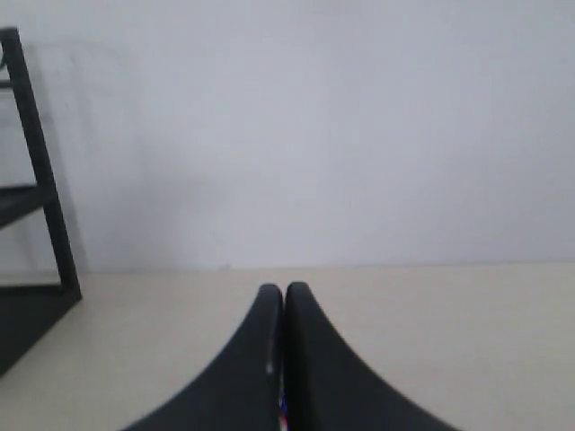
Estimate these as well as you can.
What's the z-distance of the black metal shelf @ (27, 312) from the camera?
Estimated at 64.4 cm.
